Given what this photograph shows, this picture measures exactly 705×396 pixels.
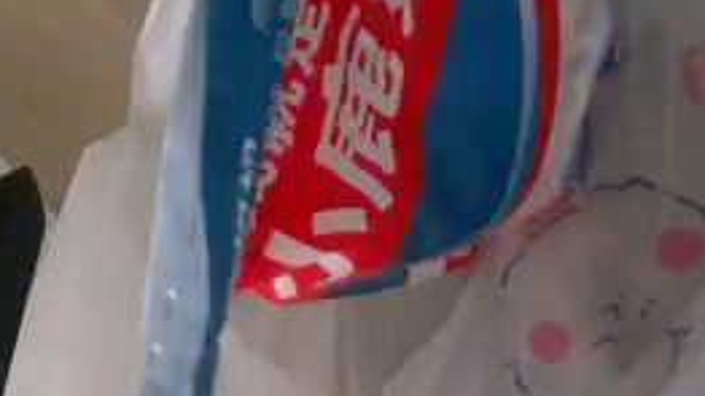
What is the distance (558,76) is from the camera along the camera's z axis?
21.9 centimetres

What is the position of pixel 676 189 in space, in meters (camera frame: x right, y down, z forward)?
(0.078, -0.002, 0.215)

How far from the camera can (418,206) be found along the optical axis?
198 millimetres

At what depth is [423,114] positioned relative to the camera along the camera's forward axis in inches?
7.52

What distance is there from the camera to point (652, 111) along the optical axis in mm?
220

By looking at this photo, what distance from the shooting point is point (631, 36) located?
226mm

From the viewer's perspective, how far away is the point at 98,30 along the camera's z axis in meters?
0.323

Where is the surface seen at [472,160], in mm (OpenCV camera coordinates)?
(27, -9, 205)

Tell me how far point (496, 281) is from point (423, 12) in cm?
8.0

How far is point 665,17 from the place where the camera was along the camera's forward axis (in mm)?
222

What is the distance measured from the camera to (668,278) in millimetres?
212

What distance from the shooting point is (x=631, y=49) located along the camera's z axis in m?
0.225

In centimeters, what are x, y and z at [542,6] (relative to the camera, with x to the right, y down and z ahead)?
(4.4, -4.4, 20.8)
